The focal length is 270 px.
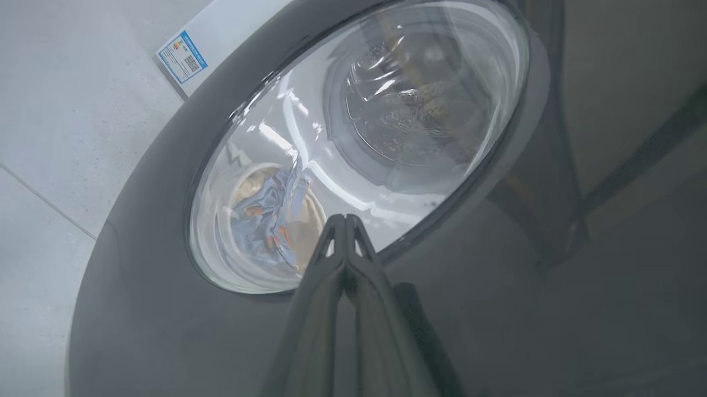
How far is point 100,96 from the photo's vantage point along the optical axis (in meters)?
0.53

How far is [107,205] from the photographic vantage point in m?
0.52

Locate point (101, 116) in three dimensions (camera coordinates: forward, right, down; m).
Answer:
(0.532, -0.511, -0.157)

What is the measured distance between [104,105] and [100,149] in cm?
9.7

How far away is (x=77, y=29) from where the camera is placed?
0.51 metres

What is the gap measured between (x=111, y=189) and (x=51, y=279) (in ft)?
0.60

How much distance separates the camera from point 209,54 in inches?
18.22

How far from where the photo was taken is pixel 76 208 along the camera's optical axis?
477mm

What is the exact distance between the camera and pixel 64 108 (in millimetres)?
482

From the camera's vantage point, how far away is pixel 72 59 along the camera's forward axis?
498 millimetres

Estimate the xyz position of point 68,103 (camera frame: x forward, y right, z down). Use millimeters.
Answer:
(488, -540, -170)

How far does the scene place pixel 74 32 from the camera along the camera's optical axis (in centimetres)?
50.5

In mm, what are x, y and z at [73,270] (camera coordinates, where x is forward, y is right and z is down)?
(458, -496, 139)

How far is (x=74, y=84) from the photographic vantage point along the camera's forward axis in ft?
1.64

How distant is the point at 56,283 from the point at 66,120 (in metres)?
0.30
